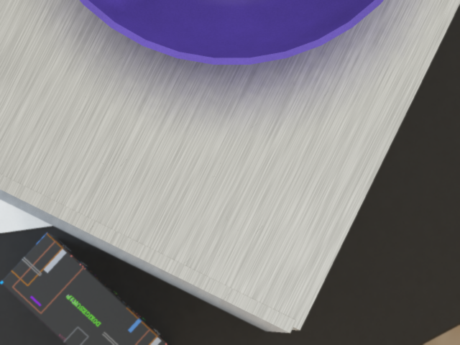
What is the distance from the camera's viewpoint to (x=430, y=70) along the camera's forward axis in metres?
1.422

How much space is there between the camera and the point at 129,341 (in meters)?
1.329

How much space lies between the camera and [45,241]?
4.381 feet

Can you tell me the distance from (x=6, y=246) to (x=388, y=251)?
0.290 m

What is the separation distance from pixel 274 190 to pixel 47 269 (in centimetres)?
49.8

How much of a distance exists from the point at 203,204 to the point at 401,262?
1.861 ft

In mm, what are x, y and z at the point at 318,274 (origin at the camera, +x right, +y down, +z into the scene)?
(41, 47, 860)

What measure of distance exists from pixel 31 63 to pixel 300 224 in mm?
147

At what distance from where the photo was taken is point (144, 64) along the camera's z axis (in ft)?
2.850

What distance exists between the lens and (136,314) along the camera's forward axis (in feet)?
4.421

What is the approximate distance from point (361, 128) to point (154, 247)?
0.111m

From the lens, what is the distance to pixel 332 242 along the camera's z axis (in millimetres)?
862

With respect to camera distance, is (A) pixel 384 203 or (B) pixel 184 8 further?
(A) pixel 384 203

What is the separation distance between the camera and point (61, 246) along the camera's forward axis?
133.6 cm

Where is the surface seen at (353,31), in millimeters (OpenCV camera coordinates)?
(58, -66, 870)

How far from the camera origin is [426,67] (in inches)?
34.20

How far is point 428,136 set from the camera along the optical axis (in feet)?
4.651

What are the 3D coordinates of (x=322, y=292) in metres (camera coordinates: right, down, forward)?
(0.070, 0.091, 1.407)

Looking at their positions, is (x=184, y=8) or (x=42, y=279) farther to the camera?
(x=42, y=279)

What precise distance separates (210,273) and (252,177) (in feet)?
0.159
